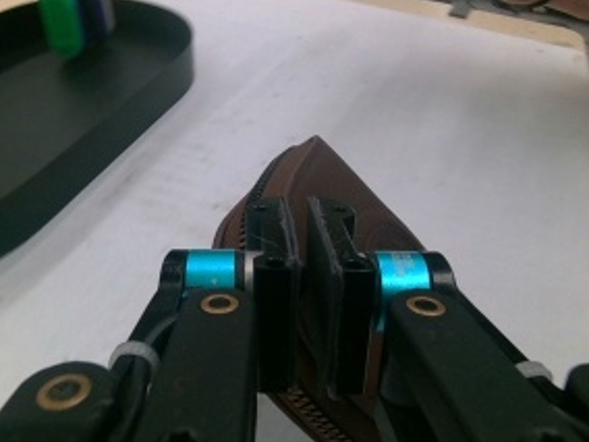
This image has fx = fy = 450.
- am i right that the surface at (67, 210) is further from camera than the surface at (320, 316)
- yes
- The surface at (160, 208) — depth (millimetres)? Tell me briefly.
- About 236 millimetres from the camera.
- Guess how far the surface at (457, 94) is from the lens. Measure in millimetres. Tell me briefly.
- Close to 361 millimetres.
